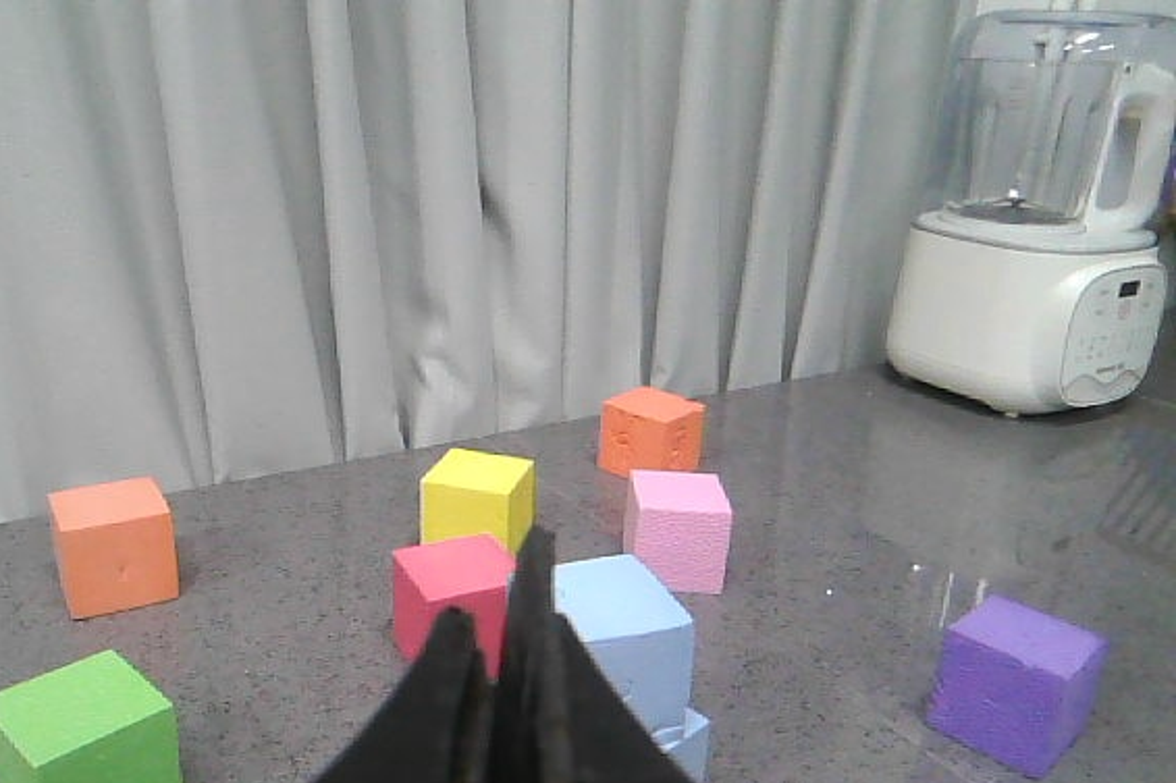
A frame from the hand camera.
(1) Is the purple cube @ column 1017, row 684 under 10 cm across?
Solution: yes
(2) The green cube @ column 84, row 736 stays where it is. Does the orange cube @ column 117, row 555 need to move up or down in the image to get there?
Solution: down
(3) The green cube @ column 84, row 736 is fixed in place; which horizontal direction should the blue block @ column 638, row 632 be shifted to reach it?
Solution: left
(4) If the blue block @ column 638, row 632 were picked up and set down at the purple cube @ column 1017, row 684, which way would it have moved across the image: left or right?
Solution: right
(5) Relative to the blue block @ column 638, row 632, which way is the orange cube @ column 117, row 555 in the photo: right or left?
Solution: left
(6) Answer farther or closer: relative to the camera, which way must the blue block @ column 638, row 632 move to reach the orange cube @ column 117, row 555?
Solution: farther
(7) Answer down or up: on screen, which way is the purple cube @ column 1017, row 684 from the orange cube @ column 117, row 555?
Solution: down
